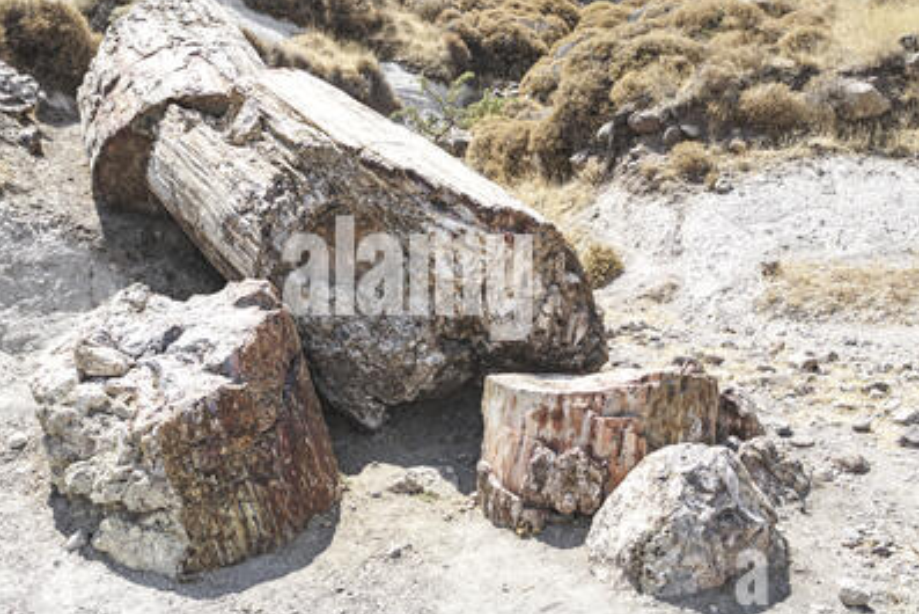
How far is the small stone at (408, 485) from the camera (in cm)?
535.9
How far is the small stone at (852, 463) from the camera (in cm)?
505.1
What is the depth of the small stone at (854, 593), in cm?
380.6
